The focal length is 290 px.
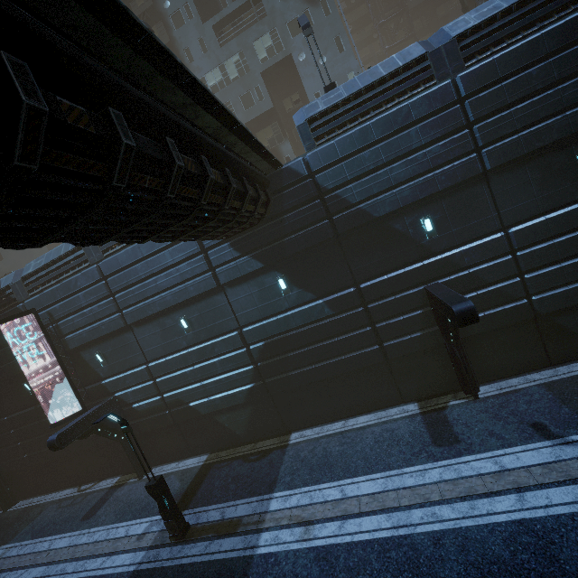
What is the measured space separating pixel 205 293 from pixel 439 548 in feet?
40.8

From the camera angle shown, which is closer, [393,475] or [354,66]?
[393,475]

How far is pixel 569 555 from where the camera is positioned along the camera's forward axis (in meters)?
6.20

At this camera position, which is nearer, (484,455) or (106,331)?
(484,455)

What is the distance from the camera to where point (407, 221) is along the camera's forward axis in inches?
469

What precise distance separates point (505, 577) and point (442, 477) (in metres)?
2.87

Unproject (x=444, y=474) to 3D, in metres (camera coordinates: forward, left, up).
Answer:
(9.17, -4.94, -5.89)

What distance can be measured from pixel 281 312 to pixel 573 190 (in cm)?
1225

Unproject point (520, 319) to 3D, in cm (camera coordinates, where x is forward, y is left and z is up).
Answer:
(1151, -922, -120)

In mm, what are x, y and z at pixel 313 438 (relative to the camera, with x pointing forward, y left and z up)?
(13625, -1171, -7047)

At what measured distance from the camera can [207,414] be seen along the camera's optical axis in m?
15.8

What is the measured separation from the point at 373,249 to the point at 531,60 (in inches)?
322

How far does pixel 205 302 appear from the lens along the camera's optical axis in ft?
47.7

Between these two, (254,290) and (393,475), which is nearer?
(393,475)

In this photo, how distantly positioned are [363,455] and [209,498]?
695 centimetres

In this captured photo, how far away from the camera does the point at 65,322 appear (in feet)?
53.8

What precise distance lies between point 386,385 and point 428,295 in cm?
457

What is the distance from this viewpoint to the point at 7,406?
1897cm

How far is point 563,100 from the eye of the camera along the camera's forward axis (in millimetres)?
9984

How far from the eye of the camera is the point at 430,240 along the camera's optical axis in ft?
38.9

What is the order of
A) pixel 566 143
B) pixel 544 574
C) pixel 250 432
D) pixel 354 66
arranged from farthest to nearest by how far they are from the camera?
pixel 354 66 > pixel 250 432 > pixel 566 143 > pixel 544 574

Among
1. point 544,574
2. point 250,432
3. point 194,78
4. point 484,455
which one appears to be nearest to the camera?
point 194,78

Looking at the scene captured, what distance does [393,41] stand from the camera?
143ft
